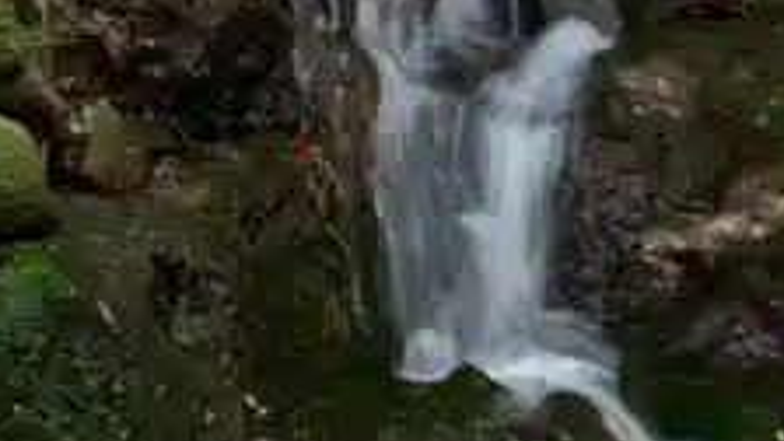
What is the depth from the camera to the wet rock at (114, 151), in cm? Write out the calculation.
Edge pixels: (104, 100), (104, 191)
True size across the line of sight ≈ 31.0 cm
Size in pixels = 191 - 100 = 91 px
Focal length ≈ 1440 px
Depth = focal length · true size / size in pixels = 1440 · 31.0 / 91 = 490.5 cm
